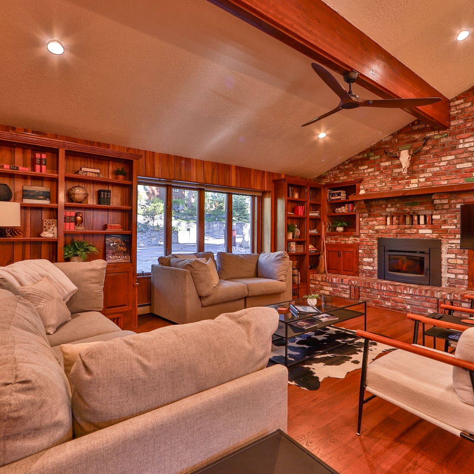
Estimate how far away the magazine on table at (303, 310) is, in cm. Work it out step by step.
Endpoints: (290, 309), (322, 312)
Actual size ≈ 32.4 cm
Size in pixels = sqrt((322 - 290)^2 + (312 - 309)^2) = 32 px
Focal length ≈ 320 px
Distance from the camera = focal length * actual size / size in pixels = 320 * 32.4 / 32 = 324.0 cm
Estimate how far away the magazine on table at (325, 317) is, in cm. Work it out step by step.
Endpoints: (312, 317), (338, 317)
Actual size ≈ 25.9 cm
Size in pixels = 338 - 312 = 26 px
Distance from the camera = focal length * actual size / size in pixels = 320 * 25.9 / 26 = 318.8 cm
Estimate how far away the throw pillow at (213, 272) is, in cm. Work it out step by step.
Endpoints: (209, 258), (216, 286)
Actual size ≈ 39.9 cm
Size in pixels = sqrt((216 - 209)^2 + (286 - 258)^2) = 29 px
Distance from the camera = focal length * actual size / size in pixels = 320 * 39.9 / 29 = 440.3 cm
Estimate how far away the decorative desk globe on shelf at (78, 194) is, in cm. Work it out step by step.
Endpoints: (67, 193), (88, 193)
Actual size ≈ 25.8 cm
Size in pixels = 88 - 67 = 21 px
Distance from the camera = focal length * actual size / size in pixels = 320 * 25.8 / 21 = 393.1 cm
